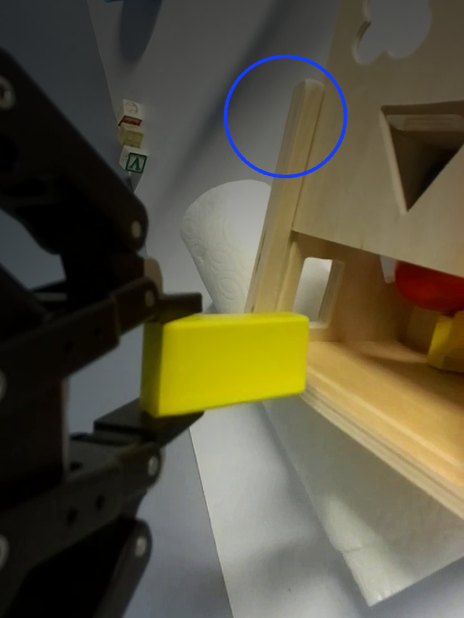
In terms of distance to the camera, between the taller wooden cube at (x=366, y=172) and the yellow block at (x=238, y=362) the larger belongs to the taller wooden cube.
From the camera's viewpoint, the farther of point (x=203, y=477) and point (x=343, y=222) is point (x=203, y=477).
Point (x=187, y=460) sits twenty-two inches from the camera.
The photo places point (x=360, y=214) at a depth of eight inches.
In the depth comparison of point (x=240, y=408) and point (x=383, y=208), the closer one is point (x=383, y=208).
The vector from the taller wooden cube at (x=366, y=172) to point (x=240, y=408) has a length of thirteen inches.
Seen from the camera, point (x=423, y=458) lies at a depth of seven inches.
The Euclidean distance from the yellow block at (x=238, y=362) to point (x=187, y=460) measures sixteen inches.
